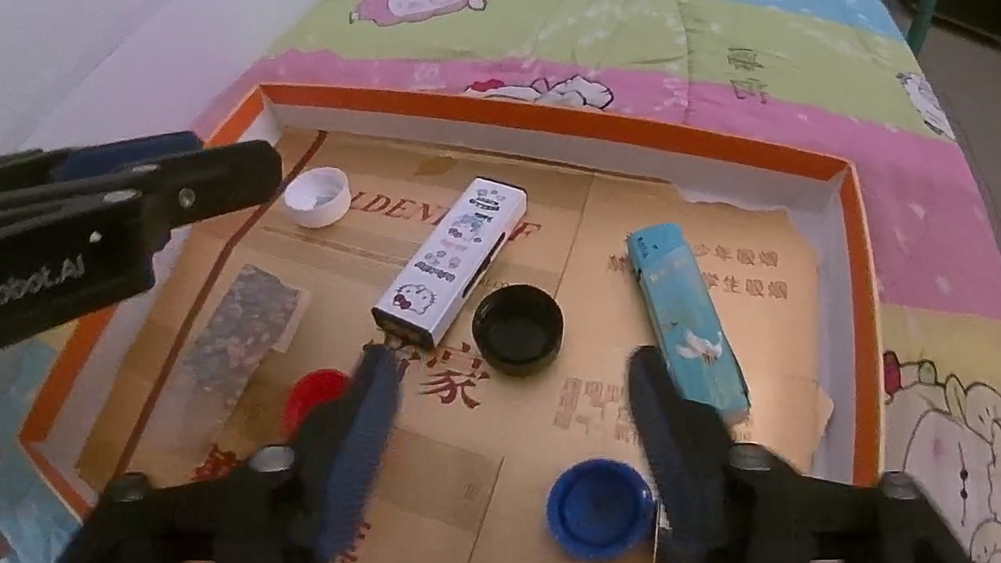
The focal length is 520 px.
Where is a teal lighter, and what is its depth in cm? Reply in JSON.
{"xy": [688, 327], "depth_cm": 16.5}
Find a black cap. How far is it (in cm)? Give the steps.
Pixel: (519, 327)
Opposite edges: (517, 284), (517, 377)
Span in the image = 377 − 284 = 93 px
Real span ≈ 3.2 cm
Depth = focal length × real span ÷ span in the image = 520 × 3.2 ÷ 93 = 17.9 cm
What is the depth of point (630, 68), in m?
0.290
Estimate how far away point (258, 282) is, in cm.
18.0
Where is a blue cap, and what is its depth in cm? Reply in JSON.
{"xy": [599, 505], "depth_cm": 13.6}
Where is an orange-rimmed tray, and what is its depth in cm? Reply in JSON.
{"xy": [856, 235], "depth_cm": 16.8}
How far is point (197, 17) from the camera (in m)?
0.299
